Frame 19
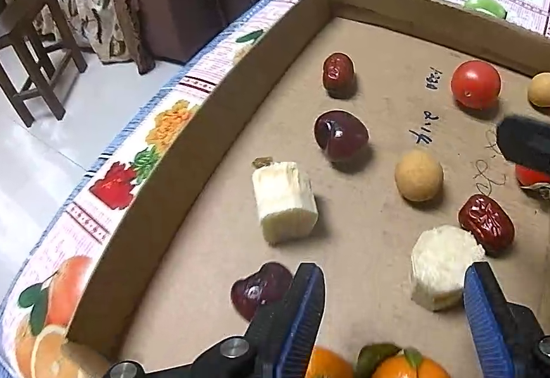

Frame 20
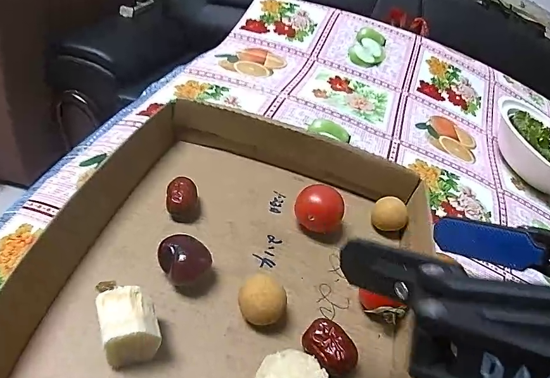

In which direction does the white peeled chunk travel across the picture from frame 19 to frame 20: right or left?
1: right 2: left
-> 2
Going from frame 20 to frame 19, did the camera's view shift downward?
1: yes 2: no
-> 1
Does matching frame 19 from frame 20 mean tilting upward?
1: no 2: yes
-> 1
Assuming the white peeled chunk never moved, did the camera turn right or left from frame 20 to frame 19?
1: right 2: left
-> 2
